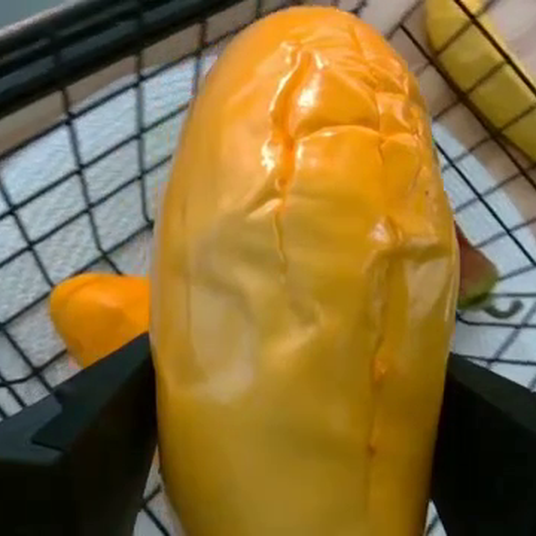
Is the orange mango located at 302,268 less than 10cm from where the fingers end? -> yes
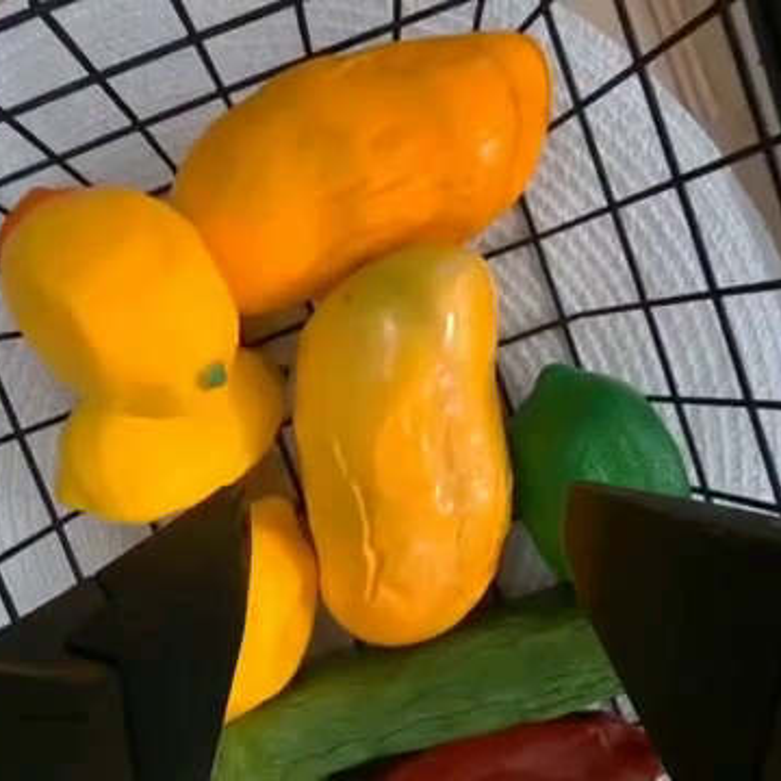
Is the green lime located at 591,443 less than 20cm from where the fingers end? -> yes
